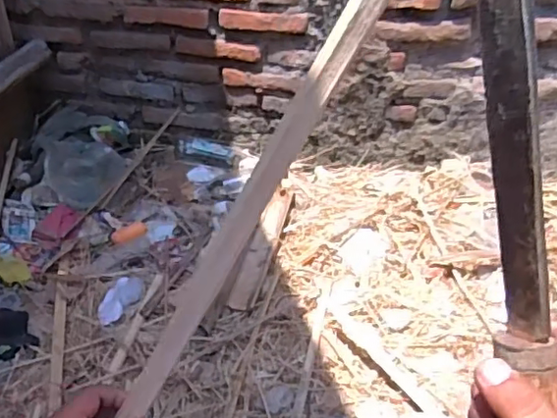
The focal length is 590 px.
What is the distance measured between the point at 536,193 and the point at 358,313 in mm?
843

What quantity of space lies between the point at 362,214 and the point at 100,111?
0.74 m

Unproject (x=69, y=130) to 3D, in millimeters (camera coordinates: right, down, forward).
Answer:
(-553, -199, 1531)

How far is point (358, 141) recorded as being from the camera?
1496 mm

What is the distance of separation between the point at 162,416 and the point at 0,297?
1.512 feet

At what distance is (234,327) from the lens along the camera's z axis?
109.1 cm

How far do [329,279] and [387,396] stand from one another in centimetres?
29.0

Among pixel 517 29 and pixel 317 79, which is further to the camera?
pixel 317 79

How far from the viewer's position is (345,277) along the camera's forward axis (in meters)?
1.21

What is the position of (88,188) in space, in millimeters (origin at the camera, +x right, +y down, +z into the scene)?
(-464, -44, 1410)

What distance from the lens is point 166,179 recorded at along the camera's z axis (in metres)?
1.47

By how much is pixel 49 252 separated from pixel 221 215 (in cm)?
38.9

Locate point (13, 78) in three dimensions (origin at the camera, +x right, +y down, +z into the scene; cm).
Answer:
(-60.6, -29.2, 132.7)

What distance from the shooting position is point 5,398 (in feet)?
3.13

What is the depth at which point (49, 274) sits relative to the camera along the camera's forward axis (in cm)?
116.4

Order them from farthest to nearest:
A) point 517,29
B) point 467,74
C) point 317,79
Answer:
point 467,74, point 317,79, point 517,29

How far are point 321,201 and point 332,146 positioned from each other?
0.572 feet

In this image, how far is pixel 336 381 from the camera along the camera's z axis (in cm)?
101.2

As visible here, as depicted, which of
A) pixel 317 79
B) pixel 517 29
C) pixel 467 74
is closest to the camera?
pixel 517 29

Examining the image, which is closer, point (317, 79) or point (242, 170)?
point (317, 79)

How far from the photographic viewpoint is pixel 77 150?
57.12 inches

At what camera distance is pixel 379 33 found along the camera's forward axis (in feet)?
4.51
